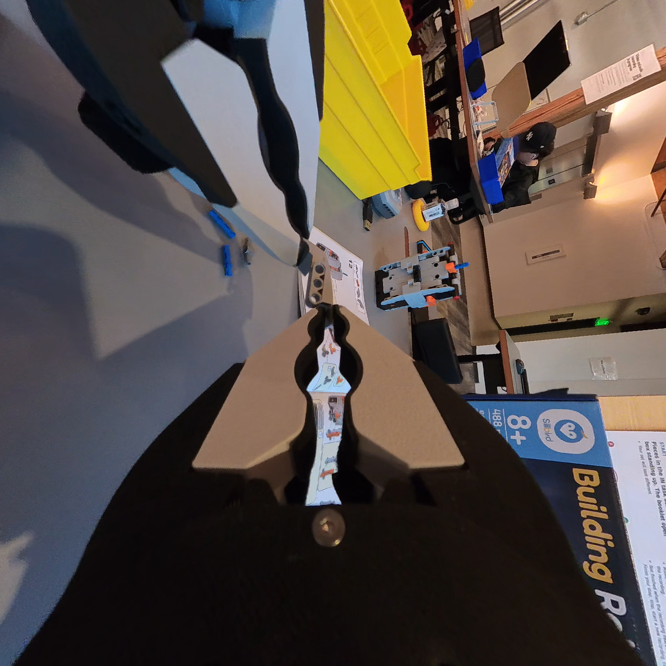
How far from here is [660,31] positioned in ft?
12.539

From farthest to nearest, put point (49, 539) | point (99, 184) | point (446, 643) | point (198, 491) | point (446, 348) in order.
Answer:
1. point (446, 348)
2. point (99, 184)
3. point (49, 539)
4. point (198, 491)
5. point (446, 643)

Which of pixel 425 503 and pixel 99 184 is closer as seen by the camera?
pixel 425 503

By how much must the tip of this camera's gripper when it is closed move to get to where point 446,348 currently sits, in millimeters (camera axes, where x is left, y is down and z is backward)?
(-204, 41, -347)

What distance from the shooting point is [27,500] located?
12.1 cm

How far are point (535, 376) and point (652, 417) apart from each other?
4236mm

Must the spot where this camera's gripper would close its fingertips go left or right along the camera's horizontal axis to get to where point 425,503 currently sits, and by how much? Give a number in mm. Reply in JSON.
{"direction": "right", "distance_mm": 21}

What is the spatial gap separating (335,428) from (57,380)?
0.699 feet

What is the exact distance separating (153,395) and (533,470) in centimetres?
35.4

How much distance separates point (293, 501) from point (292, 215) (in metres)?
0.221

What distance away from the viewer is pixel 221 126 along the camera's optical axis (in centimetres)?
8.5

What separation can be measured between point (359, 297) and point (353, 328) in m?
0.261

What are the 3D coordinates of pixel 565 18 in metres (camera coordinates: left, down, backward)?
(-3.782, -5.127, -4.550)

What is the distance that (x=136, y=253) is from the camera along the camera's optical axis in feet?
0.552

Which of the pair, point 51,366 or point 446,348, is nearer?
point 51,366

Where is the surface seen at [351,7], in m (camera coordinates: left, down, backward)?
(-0.024, -0.406, -0.348)

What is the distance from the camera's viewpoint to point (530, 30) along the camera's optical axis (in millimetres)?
4833

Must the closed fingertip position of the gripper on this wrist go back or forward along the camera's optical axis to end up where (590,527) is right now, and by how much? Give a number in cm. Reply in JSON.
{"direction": "forward", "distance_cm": 10.2}

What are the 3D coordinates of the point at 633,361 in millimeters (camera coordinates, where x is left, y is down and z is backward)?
(-3535, 340, -3283)

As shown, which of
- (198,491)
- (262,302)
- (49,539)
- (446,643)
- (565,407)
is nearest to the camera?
(446,643)

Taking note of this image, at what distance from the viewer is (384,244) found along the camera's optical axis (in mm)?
468

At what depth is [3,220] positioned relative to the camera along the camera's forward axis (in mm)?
127

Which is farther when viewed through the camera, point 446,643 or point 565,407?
point 565,407

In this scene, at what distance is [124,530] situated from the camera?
0.175 feet

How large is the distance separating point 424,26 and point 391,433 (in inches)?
177.99

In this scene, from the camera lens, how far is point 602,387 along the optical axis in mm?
3396

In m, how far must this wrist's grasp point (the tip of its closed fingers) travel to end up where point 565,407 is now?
0.289
